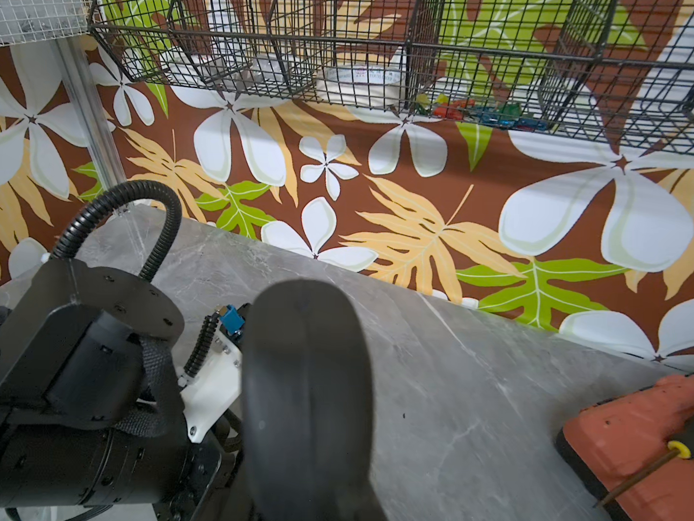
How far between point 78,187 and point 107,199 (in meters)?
0.632

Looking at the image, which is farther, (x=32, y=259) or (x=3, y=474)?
(x=32, y=259)

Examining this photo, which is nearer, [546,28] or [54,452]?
[54,452]

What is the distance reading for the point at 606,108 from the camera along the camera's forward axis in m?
0.380

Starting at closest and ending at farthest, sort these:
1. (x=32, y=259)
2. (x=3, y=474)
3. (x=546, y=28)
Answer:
(x=3, y=474) < (x=546, y=28) < (x=32, y=259)

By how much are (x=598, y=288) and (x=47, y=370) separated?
0.583 meters

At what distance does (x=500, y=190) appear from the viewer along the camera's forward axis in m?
0.458

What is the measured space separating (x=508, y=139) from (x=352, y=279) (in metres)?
0.274

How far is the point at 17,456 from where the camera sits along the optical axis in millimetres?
133

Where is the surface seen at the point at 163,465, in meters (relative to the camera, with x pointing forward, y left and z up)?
(0.192, 0.118, -0.123)

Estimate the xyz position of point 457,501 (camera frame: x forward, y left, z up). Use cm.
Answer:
(32.7, -10.2, -21.5)

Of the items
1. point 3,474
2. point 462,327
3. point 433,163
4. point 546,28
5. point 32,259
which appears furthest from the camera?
point 32,259

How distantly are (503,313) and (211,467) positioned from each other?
48.1 cm

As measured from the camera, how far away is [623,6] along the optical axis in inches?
13.34

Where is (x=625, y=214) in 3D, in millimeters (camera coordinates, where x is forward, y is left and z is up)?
(432, -313, 48)

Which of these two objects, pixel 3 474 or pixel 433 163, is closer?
pixel 3 474

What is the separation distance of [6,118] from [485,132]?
72.4cm

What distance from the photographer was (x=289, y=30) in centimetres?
41.6

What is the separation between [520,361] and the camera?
0.466 metres

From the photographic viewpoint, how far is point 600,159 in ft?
1.347

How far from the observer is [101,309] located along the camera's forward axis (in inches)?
5.40

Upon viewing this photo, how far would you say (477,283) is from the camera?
0.538 metres

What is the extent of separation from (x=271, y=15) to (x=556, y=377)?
55.3cm
